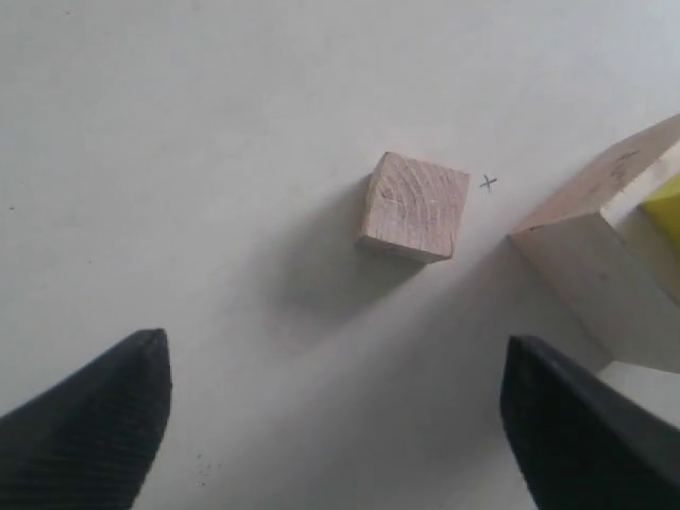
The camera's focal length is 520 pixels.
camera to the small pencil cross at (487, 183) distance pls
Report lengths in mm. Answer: The camera is 268 mm from the small pencil cross at (487, 183).
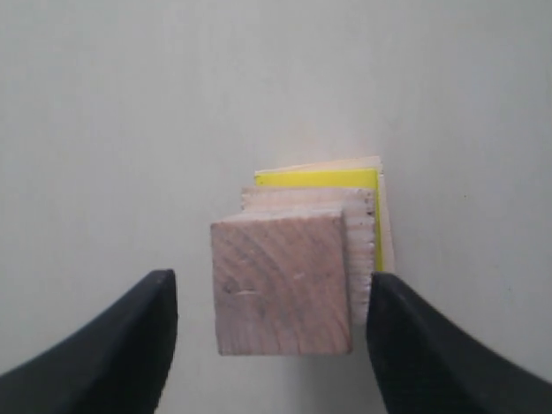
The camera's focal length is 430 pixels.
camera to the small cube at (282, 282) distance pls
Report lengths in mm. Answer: The camera is 125 mm from the small cube at (282, 282).
